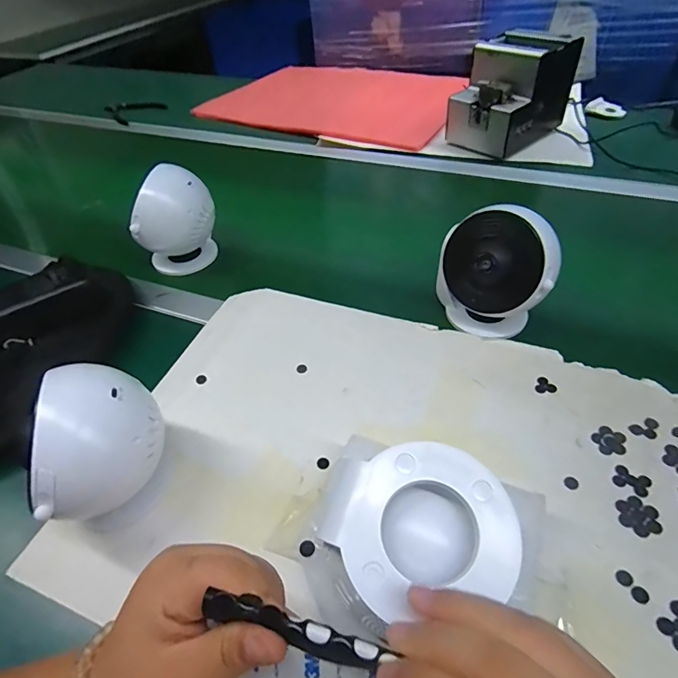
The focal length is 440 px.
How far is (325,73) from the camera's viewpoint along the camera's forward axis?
43.94 inches

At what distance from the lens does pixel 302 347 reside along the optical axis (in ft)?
1.51

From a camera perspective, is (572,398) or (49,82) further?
(49,82)

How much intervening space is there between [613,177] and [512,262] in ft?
1.41

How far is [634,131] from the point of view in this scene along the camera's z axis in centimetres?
75.4

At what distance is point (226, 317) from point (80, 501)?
0.823ft

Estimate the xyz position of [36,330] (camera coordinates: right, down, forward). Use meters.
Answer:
(-0.326, -0.009, 0.474)

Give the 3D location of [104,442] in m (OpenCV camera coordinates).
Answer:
(-0.155, 0.068, 0.291)

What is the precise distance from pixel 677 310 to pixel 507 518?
1.13 meters

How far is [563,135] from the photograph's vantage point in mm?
782

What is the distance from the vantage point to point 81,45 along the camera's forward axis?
1599 millimetres

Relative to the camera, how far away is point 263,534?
13.12 inches

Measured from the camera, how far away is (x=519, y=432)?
38.3cm

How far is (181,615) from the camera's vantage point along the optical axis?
0.19m

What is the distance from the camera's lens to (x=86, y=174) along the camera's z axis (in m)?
1.69

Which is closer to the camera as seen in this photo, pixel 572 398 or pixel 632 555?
pixel 632 555

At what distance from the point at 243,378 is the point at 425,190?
96.1 cm

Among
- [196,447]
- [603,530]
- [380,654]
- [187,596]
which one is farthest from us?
[196,447]

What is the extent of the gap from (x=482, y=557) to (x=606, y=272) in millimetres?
1235

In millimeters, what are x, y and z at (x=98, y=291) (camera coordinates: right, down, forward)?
(-272, -53, 496)

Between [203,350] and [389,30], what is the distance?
971 millimetres

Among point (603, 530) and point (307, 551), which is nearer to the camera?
point (307, 551)

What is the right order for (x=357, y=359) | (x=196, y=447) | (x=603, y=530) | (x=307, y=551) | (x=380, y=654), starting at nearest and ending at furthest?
(x=380, y=654) < (x=307, y=551) < (x=603, y=530) < (x=196, y=447) < (x=357, y=359)
